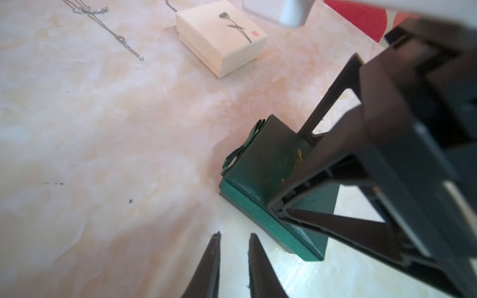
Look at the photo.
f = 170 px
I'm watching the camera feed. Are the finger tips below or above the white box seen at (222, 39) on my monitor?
Below
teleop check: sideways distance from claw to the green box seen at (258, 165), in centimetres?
Right: 1.7 cm
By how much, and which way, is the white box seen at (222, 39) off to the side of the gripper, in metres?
Left: 0.016 m
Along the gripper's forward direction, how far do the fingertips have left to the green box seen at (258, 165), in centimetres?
Around 4.6 cm
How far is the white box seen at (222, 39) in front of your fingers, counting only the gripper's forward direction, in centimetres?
Around 17.5 cm
